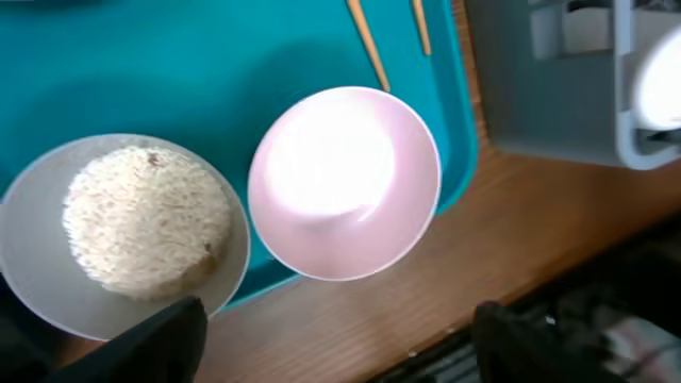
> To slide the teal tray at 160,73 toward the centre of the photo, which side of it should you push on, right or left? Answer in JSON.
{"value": "left"}
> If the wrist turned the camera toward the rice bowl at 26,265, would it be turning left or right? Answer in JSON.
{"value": "left"}
